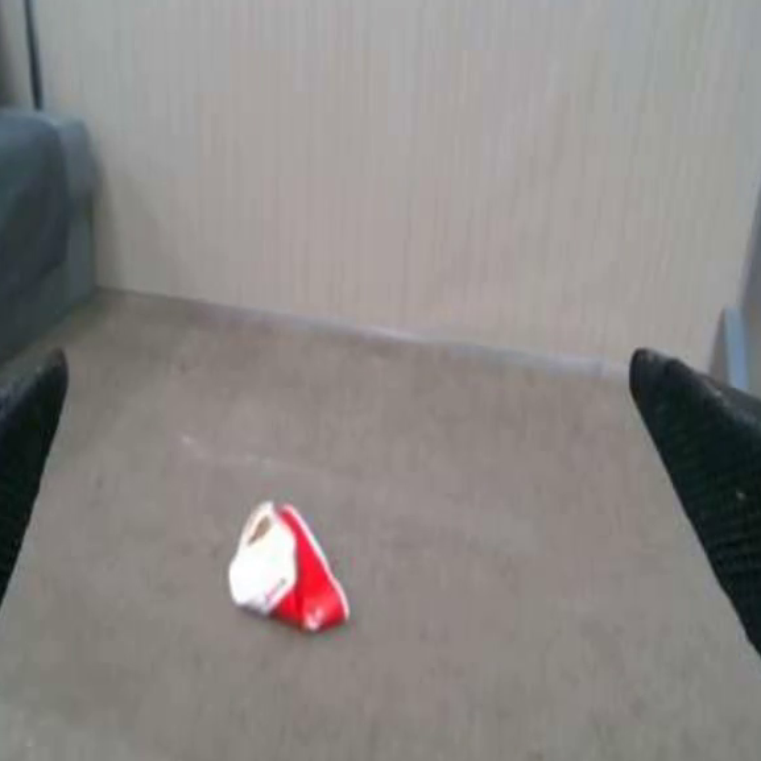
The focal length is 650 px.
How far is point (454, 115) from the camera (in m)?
1.144
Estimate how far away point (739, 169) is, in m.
1.040
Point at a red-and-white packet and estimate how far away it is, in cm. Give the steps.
Position in the image: (286, 570)
Endpoints: (237, 545), (341, 584)
Size in the image = √((341 − 237)² + (584 − 545)²) = 111 px
Actual size ≈ 12.6 cm
Distance from the camera = focal length × actual size ÷ size in the image = 650 × 12.6 ÷ 111 = 73.8 cm
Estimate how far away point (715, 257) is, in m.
1.092
